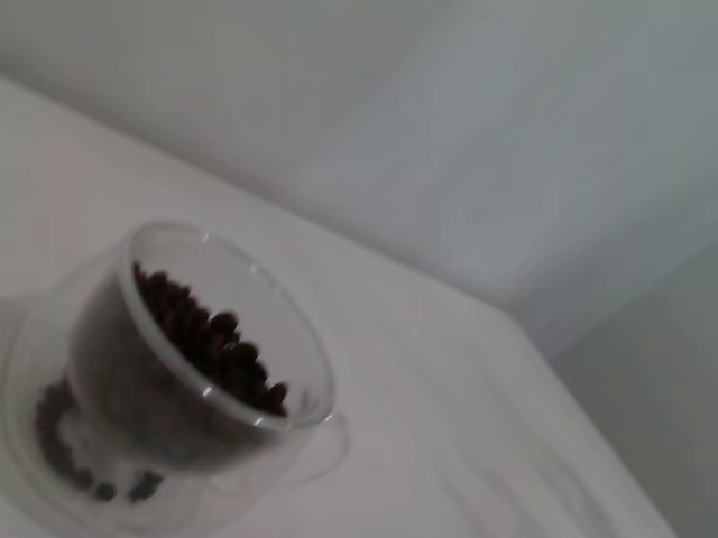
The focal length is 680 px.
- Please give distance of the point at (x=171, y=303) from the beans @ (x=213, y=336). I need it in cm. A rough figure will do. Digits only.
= 2
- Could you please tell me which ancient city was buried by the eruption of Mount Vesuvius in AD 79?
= The Roman city of Pompeii was buried by the eruption, along with nearby towns such as Herculaneum.
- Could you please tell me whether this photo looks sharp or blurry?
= The photo looks rather blurry and soft.
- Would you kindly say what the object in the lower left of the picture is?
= A clear cup on a saucer
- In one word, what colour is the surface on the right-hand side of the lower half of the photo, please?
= White
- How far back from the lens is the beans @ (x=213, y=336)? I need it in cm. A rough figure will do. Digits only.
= 24
